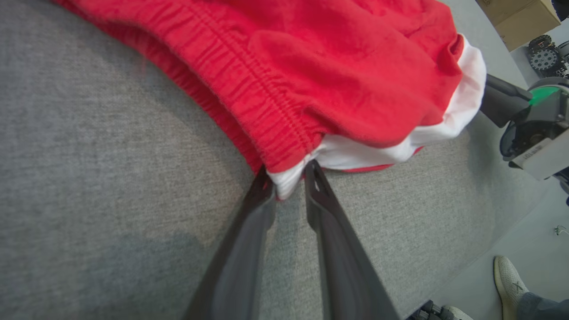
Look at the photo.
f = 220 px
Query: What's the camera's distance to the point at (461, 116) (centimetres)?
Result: I'd estimate 13.4 centimetres.
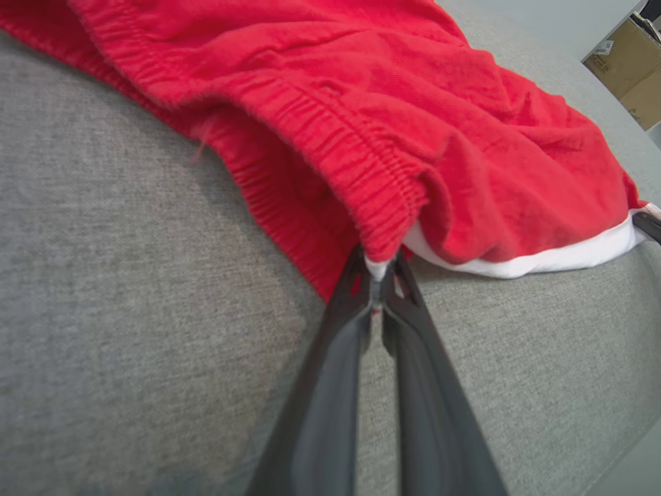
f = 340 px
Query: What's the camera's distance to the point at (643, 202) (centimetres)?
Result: I'd estimate 21.7 centimetres.
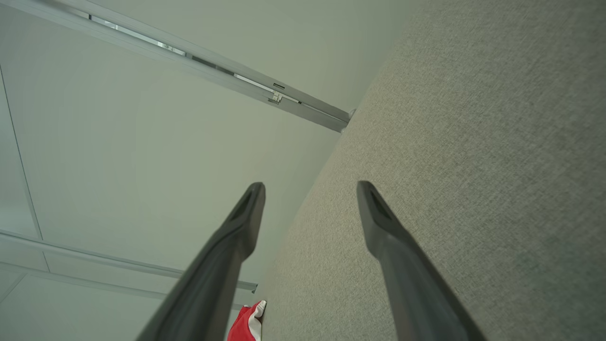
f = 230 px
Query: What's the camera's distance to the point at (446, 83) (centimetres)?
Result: I'd estimate 21.6 centimetres.
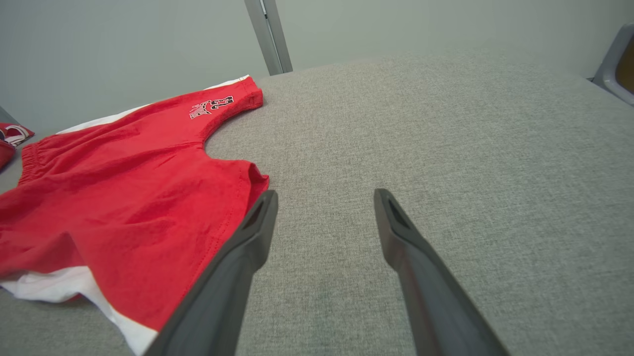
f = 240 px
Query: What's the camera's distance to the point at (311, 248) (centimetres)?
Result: I'd estimate 16.2 centimetres.
